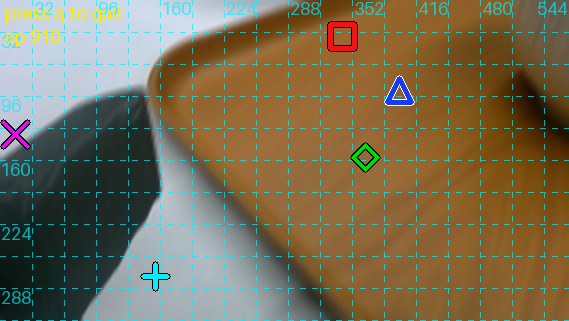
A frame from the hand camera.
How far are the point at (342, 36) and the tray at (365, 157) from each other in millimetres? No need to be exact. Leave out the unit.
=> 82
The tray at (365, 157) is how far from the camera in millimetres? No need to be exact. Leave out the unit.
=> 166
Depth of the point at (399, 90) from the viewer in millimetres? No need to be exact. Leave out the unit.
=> 195
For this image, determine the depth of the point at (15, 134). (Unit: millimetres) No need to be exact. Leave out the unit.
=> 167
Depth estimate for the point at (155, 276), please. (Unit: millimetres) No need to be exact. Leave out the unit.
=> 134
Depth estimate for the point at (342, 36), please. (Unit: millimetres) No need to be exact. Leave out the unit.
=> 221
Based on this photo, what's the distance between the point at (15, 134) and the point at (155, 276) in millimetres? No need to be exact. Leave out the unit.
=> 78
